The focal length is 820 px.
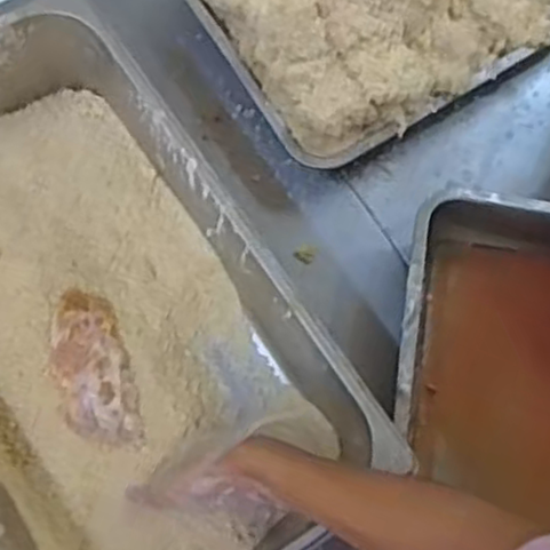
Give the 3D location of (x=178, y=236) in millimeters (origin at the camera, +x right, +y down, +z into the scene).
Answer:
(-96, -39, 809)

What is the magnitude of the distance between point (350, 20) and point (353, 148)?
0.406 feet

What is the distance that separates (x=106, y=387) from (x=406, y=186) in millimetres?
372

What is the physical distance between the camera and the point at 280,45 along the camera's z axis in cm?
80.2

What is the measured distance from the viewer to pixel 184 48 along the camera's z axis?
34.74 inches

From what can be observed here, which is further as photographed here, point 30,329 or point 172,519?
point 30,329

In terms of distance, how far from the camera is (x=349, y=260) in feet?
2.767

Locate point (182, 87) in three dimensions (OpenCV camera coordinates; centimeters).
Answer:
(-10.1, -20.4, 88.4)

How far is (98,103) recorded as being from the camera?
2.768ft

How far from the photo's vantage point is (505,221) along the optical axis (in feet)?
2.810

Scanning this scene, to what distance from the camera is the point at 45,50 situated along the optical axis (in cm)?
81.4

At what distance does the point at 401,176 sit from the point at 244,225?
242 millimetres

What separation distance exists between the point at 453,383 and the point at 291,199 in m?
0.247

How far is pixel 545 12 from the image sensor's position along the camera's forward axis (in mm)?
884

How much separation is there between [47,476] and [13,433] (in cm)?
5.4

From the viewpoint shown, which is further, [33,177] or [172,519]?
[33,177]

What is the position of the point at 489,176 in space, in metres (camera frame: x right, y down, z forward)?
(0.224, -0.103, 0.869)

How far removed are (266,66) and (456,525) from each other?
48.5 cm

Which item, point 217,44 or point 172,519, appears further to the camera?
point 217,44

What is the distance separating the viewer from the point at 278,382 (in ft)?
2.606

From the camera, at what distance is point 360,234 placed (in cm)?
84.5
